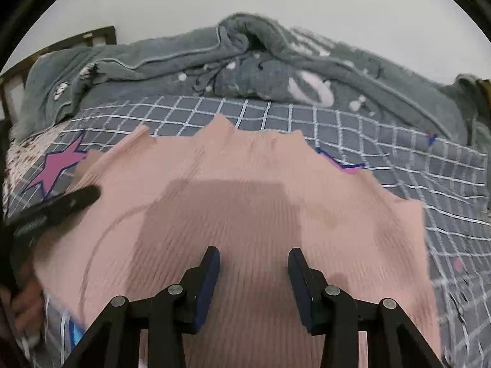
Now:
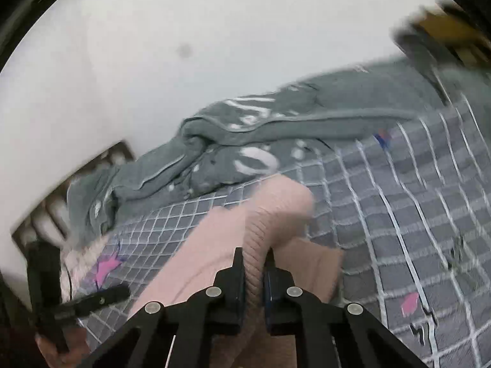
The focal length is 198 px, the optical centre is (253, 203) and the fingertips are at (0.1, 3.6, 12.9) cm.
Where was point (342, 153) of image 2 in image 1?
[397, 126]
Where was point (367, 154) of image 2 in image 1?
[416, 138]
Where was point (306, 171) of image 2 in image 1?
[364, 124]
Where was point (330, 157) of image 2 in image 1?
[386, 124]
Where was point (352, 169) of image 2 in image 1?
[399, 144]
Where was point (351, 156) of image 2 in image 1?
[404, 133]
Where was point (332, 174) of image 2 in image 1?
[382, 139]
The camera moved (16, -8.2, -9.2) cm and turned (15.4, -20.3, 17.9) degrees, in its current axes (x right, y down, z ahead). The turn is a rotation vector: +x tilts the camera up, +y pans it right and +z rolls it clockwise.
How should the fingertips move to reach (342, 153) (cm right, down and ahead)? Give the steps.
Match in image 1: (397, 126)
Lens distortion: too large to triangulate
Depth: about 31.3 cm
Right of the camera: about 15.4 cm
Down from the camera: about -8.7 cm
From the fingertips = (right, down, depth) - fingertips = (15.4, -8.7, 31.3) - (0.1, 3.6, 12.9) = (15.3, -12.3, 18.4) cm
Between the fingers? no
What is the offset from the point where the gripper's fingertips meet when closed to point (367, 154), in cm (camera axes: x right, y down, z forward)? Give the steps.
Match in image 1: (416, 138)
Lens distortion: too large to triangulate
Depth: about 28.2 cm
Right of the camera: about 18.8 cm
Down from the camera: about -8.1 cm
From the fingertips = (right, down, depth) - fingertips = (18.8, -8.1, 28.2) - (0.1, 3.6, 12.9) = (18.7, -11.7, 15.3) cm
Between the fingers? no
